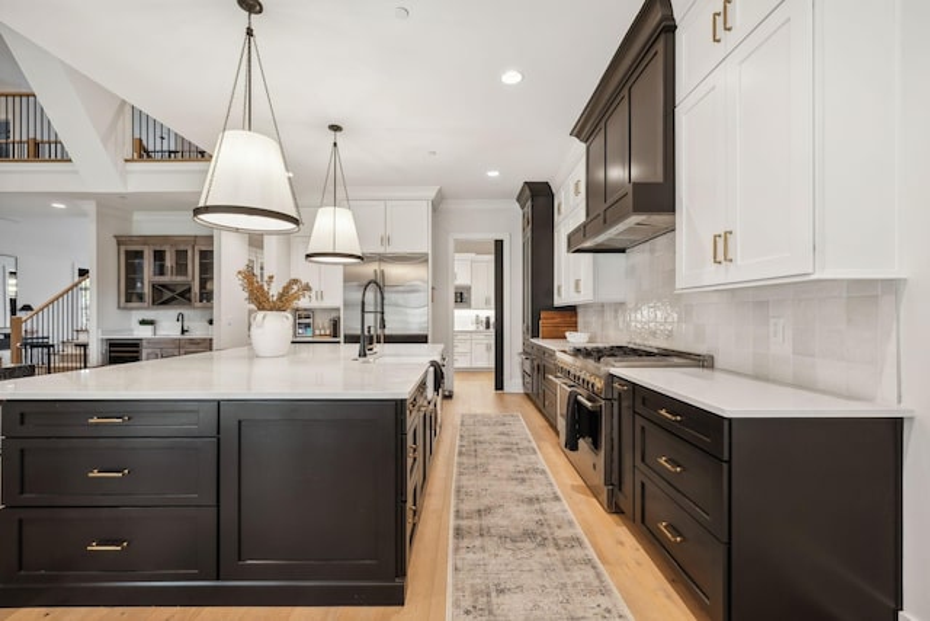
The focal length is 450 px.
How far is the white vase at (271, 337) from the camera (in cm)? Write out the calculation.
Edge pixels: (271, 311), (271, 357)
True span ≈ 30.4 cm
Span in the image = 357 - 311 = 46 px
Depth = focal length × true span / span in the image = 450 × 30.4 / 46 = 297.4 cm
